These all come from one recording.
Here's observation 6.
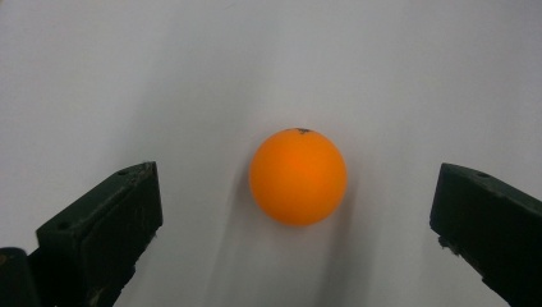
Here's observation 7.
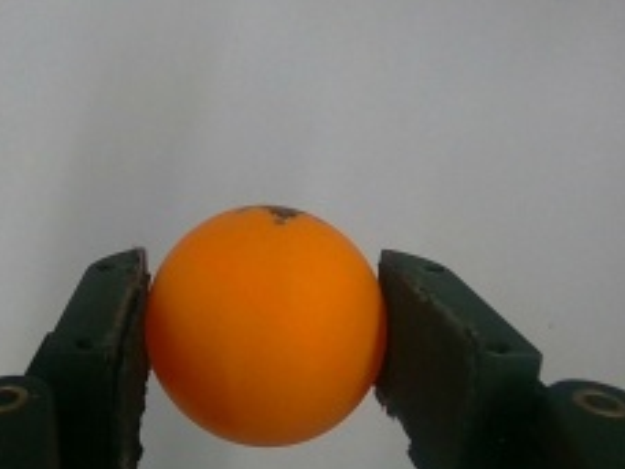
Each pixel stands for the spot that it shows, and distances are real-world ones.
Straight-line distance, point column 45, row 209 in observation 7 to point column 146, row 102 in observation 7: 72 millimeters.
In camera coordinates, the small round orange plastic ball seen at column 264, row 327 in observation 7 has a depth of 76 millimeters.
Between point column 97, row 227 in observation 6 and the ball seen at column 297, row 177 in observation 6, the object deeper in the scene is the ball seen at column 297, row 177 in observation 6.
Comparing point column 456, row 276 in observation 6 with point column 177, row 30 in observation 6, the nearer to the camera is point column 456, row 276 in observation 6.
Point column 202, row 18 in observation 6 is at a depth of 175 millimeters.
